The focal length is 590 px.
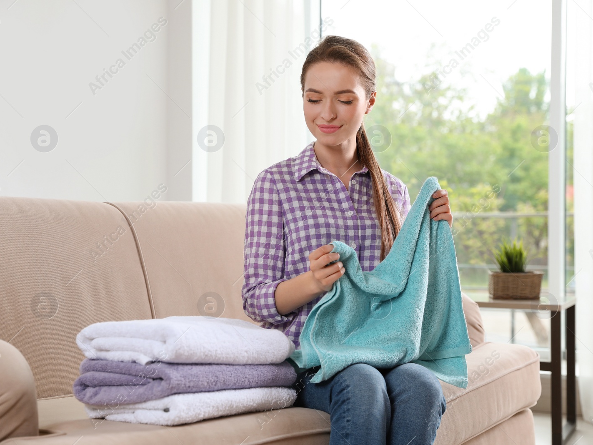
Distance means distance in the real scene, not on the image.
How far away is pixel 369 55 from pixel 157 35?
1834 mm

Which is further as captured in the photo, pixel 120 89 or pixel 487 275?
pixel 487 275

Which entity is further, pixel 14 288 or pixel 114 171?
pixel 114 171

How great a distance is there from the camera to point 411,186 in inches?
135

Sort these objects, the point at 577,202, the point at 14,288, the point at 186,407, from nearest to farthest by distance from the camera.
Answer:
the point at 186,407
the point at 14,288
the point at 577,202

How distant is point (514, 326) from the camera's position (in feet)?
11.1

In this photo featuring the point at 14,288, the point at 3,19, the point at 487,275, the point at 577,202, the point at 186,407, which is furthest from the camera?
the point at 487,275

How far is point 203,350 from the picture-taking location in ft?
3.32

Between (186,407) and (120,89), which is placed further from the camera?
(120,89)

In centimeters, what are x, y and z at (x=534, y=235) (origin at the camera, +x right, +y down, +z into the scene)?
(142, 7, 353)

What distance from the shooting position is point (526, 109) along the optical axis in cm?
357

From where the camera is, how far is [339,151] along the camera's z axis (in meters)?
1.44

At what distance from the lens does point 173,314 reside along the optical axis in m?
1.58

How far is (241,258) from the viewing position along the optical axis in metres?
1.83

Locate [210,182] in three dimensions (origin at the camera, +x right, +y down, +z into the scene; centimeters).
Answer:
(-44, -20, 302)

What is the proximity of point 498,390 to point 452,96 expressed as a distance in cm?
271

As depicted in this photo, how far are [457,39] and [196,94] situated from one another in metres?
1.40

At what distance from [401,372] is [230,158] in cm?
201

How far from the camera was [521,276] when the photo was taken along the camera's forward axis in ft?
7.72

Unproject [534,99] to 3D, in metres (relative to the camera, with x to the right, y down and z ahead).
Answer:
(1.35, -0.70, 3.35)

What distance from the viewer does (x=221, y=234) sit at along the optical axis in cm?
182

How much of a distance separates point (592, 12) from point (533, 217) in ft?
4.45

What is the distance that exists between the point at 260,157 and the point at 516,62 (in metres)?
1.42
